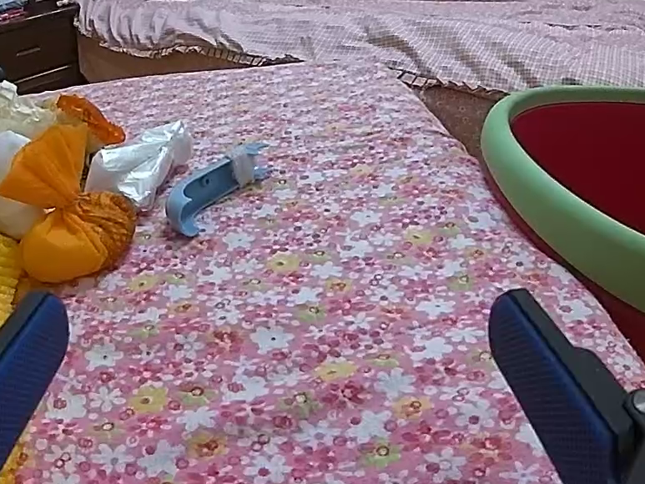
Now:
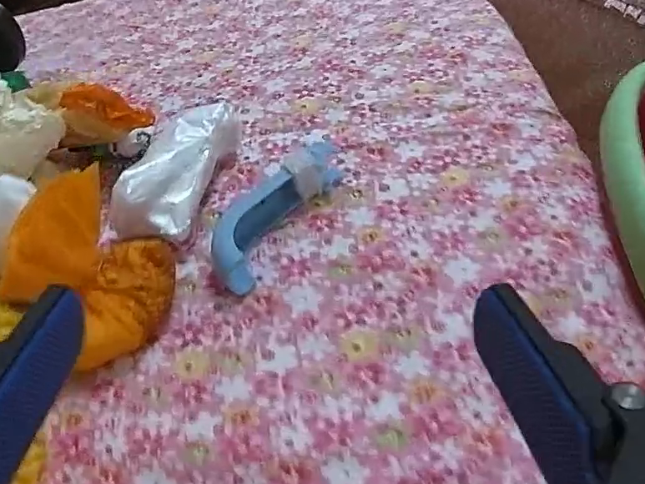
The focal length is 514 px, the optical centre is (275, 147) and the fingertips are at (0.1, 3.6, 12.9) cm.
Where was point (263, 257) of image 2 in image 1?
[206, 218]
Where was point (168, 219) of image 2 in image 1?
[133, 189]
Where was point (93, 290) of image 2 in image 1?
[71, 213]
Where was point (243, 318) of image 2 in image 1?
[188, 254]
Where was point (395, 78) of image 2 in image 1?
[317, 122]
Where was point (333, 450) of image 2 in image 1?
[261, 321]
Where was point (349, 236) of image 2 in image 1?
[275, 204]
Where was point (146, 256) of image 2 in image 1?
[114, 202]
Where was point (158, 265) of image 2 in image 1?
[123, 211]
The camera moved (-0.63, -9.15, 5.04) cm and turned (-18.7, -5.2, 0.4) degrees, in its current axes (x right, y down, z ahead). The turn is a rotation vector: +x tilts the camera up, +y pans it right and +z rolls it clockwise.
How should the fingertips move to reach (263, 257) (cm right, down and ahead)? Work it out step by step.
In image 1: (206, 218)
Lens distortion: small
Corrected for the turn = (206, 218) rotated by (18.7, 5.2, -0.4) degrees = (253, 49)
Disparity in y = 49 - 257 = -208 px
Pixels from centre = 49 - 147 = -98 px
Depth = (focal length * move down - pixels from centre * move ahead) / disparity = (514 * (-9.15) - (-98) * 5.04) / (-208) = (-4703.1 - (-493.92)) / (-208) = -4209.18 / (-208) = 20.2 cm
Right of the camera = (x - centre x) * depth / focal length = (263 - 275) * 20.2 / 514 = -0.5 cm
Down from the camera = (y - centre y) * depth / focal length = (257 - 147) * 20.2 / 514 = 4.3 cm
From the fingertips = (right, down, depth) - fingertips = (-0.5, 4.3, 20.2) - (0.1, 3.6, 12.9) = (-0.6, 0.7, 7.3) cm
Between the fingers? no
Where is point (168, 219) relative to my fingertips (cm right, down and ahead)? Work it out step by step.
In image 1: (133, 189)
Lens distortion: small
Corrected for the turn = (133, 189) rotated by (18.7, 5.2, -0.4) degrees = (179, 20)
Disparity in y = 20 - 219 = -199 px
Pixels from centre = 20 - 147 = -127 px
Depth = (focal length * move down - pixels from centre * move ahead) / disparity = (514 * (-9.15) - (-127) * 5.04) / (-199) = (-4703.1 - (-640.08)) / (-199) = -4063.02 / (-199) = 20.4 cm
Right of the camera = (x - centre x) * depth / focal length = (168 - 275) * 20.4 / 514 = -4.2 cm
Down from the camera = (y - centre y) * depth / focal length = (219 - 147) * 20.4 / 514 = 2.9 cm
From the fingertips = (right, down, depth) - fingertips = (-4.2, 2.9, 20.4) - (0.1, 3.6, 12.9) = (-4.3, -0.7, 7.5) cm
Between the fingers? no
